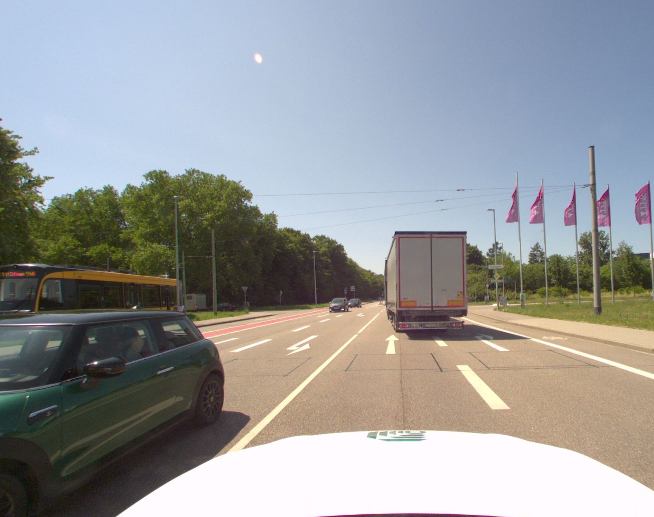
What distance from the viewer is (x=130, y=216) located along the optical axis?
2582 inches

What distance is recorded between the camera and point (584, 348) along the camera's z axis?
837 centimetres

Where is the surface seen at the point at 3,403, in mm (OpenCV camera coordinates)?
(-1938, 888, 2542)

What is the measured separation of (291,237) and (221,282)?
23.4 metres

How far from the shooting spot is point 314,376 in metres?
6.89

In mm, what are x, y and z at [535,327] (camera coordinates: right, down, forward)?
(9353, 2984, 14729)

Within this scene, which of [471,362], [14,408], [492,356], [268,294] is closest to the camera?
[14,408]

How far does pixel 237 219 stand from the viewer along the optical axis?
212 ft

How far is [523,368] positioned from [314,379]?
162 inches

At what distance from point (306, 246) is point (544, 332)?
225 ft

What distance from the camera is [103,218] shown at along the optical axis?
75521 mm

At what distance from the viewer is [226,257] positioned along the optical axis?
61751mm

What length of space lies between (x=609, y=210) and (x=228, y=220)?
55.8 m

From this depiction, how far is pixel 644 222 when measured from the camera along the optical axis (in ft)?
104

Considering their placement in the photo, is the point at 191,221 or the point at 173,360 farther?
the point at 191,221

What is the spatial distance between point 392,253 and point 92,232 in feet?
246

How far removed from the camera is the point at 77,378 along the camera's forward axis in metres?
3.00

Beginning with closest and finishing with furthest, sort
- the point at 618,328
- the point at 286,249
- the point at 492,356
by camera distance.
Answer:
the point at 492,356 < the point at 618,328 < the point at 286,249

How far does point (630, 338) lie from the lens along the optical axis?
8.89 meters

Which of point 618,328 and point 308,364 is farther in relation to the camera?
point 618,328

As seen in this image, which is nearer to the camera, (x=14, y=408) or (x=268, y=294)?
(x=14, y=408)

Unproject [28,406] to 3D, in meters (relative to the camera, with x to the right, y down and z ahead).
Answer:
(-1.84, 0.93, 2.58)

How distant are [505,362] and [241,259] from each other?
57.2 metres
